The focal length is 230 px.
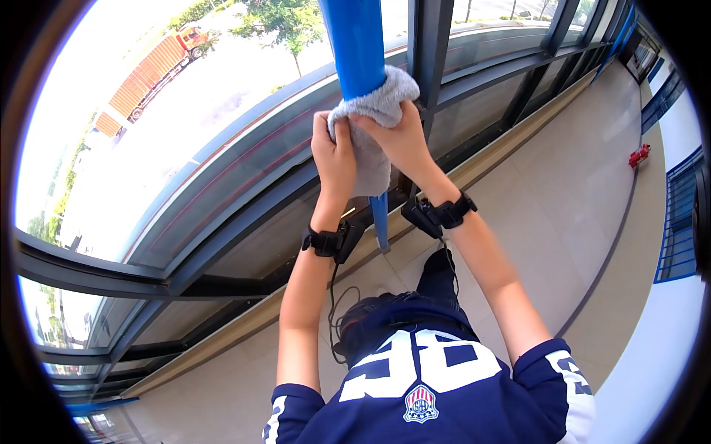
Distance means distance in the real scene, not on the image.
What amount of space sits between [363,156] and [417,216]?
112 mm

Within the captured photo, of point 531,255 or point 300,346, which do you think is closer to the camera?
point 300,346

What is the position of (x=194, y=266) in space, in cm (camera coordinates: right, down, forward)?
(-42.0, 10.3, 44.6)

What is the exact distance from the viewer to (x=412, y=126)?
22.7 cm

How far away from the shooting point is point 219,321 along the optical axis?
976 mm

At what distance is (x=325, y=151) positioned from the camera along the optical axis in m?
0.270

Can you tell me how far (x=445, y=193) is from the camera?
0.264 metres

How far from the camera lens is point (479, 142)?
107.4 cm

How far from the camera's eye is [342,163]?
0.900 feet

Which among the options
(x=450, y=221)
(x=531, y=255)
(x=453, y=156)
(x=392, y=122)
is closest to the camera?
(x=392, y=122)

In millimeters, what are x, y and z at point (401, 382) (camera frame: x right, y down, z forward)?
(41, 168, 199)

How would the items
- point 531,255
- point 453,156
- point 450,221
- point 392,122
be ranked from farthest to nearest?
1. point 531,255
2. point 453,156
3. point 450,221
4. point 392,122

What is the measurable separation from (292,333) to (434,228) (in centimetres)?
25.6

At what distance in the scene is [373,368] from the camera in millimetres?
232

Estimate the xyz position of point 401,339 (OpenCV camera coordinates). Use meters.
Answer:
(0.057, 0.169, 0.305)

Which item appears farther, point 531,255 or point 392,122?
point 531,255

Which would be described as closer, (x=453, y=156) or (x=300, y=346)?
(x=300, y=346)

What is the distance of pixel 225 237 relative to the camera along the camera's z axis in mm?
454

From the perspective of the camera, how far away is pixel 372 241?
1.162m

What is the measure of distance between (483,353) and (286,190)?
17.96 inches

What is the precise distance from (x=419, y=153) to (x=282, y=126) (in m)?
0.364

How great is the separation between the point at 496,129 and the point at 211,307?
183.9cm

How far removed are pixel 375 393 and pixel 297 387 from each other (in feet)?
0.316
